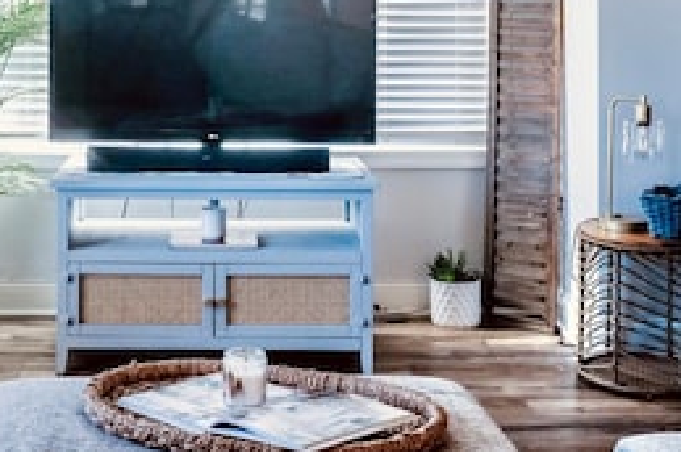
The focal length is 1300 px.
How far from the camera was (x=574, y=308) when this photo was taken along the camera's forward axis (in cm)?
473

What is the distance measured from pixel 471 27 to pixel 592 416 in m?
1.80

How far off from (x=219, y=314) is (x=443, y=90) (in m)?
1.42

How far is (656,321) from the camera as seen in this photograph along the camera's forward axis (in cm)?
463

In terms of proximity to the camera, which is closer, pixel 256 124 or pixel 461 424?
pixel 461 424

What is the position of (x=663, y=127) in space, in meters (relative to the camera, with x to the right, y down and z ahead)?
(1.10, -0.34, 4.52)

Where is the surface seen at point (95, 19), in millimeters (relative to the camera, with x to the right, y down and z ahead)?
(-852, -719, 4454)

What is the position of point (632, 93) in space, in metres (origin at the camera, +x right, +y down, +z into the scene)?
(1.00, -0.46, 4.55)

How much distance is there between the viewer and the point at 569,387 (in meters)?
4.24

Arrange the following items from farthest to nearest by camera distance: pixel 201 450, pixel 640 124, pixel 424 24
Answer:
pixel 424 24
pixel 640 124
pixel 201 450

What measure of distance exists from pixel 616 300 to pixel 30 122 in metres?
2.30

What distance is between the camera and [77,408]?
229 cm

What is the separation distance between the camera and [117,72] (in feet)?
14.7

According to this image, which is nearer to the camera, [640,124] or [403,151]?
[640,124]

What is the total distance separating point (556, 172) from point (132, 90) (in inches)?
63.1

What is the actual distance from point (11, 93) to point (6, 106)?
0.22ft

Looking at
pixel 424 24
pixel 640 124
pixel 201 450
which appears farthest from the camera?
pixel 424 24

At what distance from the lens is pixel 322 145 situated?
15.3 ft

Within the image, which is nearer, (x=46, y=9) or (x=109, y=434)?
(x=109, y=434)

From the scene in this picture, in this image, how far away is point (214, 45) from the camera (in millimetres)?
4496

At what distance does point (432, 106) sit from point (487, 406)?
1.50 meters

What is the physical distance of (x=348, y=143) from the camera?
4584 mm

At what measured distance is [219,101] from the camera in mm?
4516
